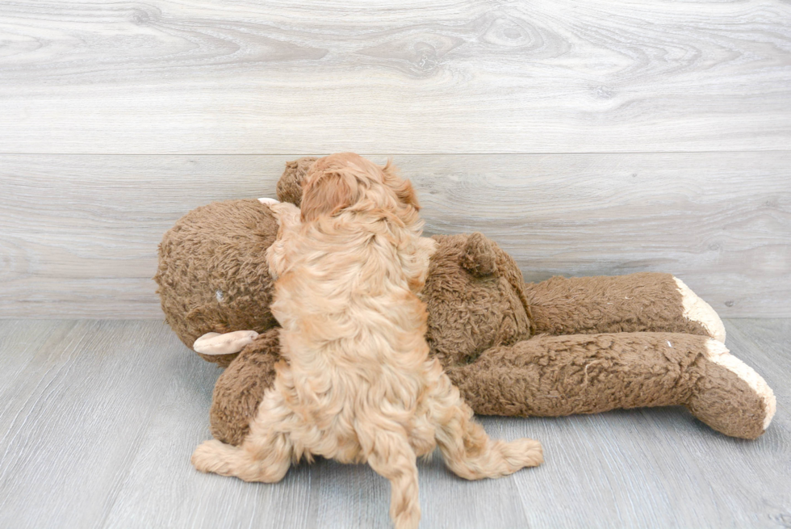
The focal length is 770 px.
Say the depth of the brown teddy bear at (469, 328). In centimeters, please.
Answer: Roughly 71.0 cm from the viewpoint.
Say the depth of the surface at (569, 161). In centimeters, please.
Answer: Roughly 82.6 cm from the viewpoint.
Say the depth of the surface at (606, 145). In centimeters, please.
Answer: Roughly 82.1 cm from the viewpoint.
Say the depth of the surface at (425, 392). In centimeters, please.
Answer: Roughly 61.5 cm from the viewpoint.
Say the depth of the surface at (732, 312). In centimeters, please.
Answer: Roughly 91.7 cm from the viewpoint.
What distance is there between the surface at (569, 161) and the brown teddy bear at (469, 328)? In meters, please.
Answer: Approximately 0.236 m.
